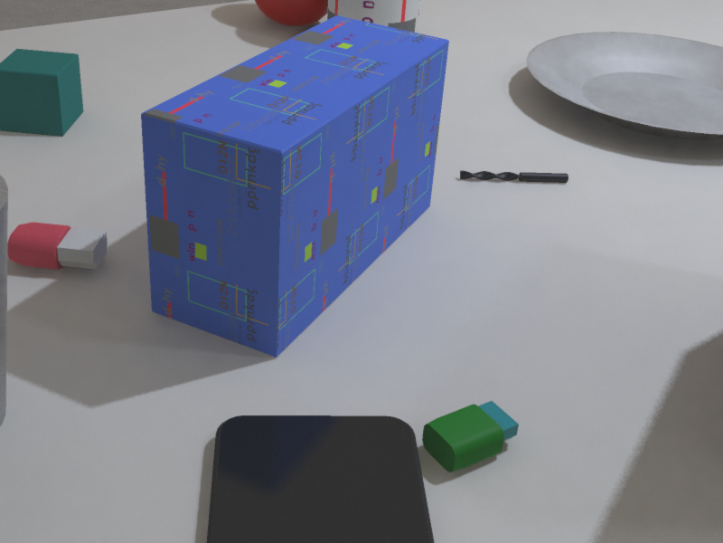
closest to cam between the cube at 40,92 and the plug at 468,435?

plug

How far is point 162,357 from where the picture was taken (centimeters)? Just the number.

42.6

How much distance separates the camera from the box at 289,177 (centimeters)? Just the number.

39.1

